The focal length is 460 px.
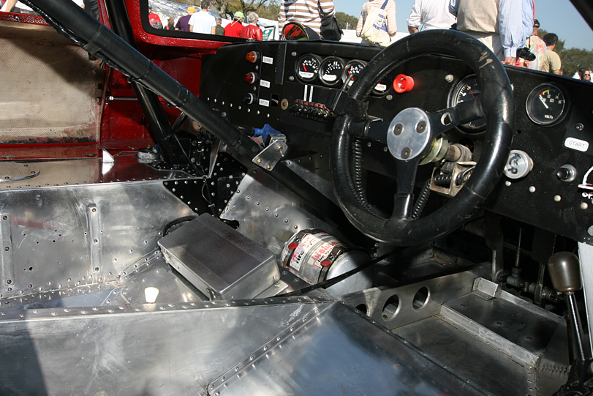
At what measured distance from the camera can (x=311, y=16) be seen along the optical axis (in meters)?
3.25

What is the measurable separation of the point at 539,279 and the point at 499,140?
1007 millimetres

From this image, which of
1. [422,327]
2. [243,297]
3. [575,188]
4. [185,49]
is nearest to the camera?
[575,188]

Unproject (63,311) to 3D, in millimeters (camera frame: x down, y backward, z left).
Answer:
(291, -1179, 599)

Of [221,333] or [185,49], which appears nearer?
[221,333]

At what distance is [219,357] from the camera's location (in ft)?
4.53

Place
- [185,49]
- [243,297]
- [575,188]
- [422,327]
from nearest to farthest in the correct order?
[575,188] < [243,297] < [422,327] < [185,49]

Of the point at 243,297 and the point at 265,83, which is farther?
the point at 265,83

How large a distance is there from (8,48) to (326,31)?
1891 mm

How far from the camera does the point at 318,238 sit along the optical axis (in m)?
2.04

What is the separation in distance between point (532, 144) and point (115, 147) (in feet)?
7.01

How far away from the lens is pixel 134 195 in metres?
1.96

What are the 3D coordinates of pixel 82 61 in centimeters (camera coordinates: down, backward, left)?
(-70, -235, 110)

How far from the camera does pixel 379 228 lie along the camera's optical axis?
1.21 meters

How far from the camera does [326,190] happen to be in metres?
2.28

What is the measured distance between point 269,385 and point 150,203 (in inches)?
39.8

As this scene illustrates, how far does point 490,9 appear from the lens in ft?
9.19

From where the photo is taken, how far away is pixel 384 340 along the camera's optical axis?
4.40 feet

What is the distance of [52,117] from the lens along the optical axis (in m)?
2.41

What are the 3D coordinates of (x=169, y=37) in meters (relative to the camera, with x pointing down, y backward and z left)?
(-0.86, -2.46, 0.68)

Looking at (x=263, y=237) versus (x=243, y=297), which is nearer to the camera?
(x=243, y=297)

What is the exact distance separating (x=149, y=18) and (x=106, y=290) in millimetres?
1382

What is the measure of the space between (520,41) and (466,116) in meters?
1.97
